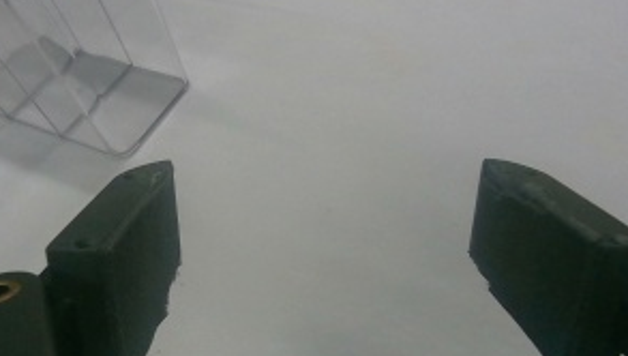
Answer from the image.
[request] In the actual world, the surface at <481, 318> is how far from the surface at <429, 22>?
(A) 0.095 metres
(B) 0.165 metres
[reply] B
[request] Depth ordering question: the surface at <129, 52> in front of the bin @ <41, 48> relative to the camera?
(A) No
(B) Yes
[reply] A
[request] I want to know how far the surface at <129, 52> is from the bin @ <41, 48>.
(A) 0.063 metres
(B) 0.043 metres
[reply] B
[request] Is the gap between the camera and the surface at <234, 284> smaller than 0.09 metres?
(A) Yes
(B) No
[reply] B
